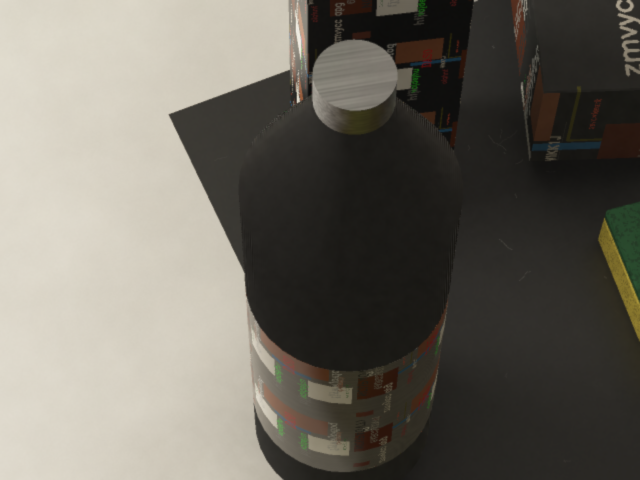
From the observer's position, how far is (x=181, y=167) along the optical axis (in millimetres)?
980

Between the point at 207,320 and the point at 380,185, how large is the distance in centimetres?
29.3

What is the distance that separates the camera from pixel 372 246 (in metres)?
0.674

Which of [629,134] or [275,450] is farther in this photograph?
[629,134]

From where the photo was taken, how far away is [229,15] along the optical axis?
40.48 inches

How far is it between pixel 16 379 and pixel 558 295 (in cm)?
28.4

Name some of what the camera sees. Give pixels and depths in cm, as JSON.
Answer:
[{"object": "bottle", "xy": [347, 272], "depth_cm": 68.0}]

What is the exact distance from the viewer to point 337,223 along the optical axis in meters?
0.668

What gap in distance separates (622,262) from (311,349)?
0.248 meters

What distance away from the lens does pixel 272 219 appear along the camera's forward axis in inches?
26.89

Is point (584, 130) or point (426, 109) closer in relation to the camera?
point (426, 109)

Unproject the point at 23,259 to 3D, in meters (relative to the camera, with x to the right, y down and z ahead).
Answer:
(-0.157, 0.010, 0.953)

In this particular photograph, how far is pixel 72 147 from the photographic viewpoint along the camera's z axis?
98.6 cm

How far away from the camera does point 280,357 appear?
0.764 meters

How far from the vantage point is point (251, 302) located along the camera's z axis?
0.756m

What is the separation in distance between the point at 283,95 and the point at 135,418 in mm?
207

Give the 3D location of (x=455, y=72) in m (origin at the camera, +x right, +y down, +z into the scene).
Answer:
(0.064, -0.079, 0.853)

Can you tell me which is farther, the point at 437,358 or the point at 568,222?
the point at 568,222
